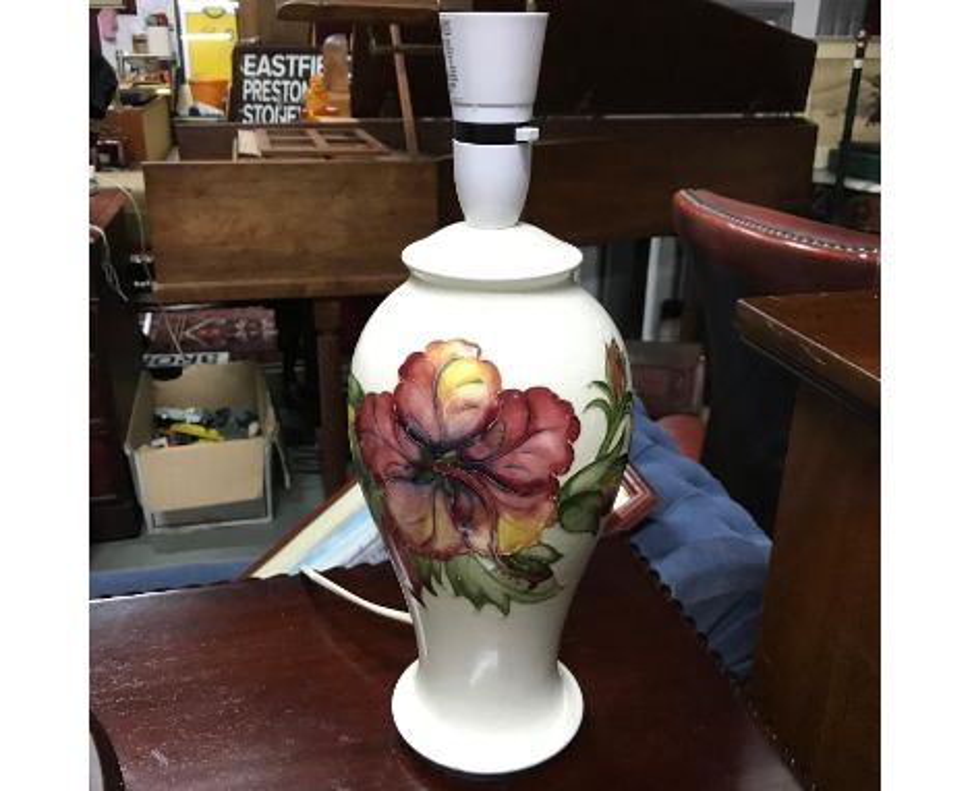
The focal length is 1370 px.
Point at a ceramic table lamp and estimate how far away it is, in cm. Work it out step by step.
Position in the image: (488, 429)
Edges: (488, 771), (494, 13)
Size in the image = √((494 - 488)² + (771 - 13)²) = 758 px
Actual size ≈ 36.0 cm
Depth = focal length × actual size / size in the image = 1370 × 36.0 / 758 = 65.1 cm
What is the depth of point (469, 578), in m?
0.662
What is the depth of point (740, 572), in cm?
85.3
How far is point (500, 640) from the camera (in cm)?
68.5
